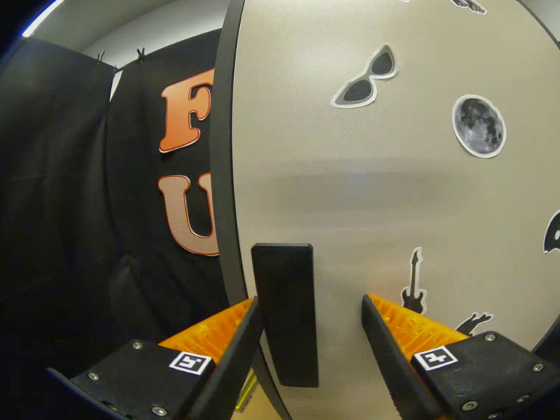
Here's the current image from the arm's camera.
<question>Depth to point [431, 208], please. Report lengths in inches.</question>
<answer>5.0 inches from the camera.</answer>
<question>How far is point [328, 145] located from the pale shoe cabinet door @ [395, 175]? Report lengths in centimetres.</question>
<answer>Approximately 4.4 centimetres.</answer>
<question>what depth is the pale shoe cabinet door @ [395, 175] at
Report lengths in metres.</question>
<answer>I'd estimate 0.129 metres.</answer>
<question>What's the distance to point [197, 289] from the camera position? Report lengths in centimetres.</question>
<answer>The camera is 76.0 centimetres from point [197, 289].</answer>
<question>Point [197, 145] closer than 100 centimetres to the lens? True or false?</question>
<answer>true</answer>
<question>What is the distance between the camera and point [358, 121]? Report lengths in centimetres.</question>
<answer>Looks like 12.9 centimetres.</answer>
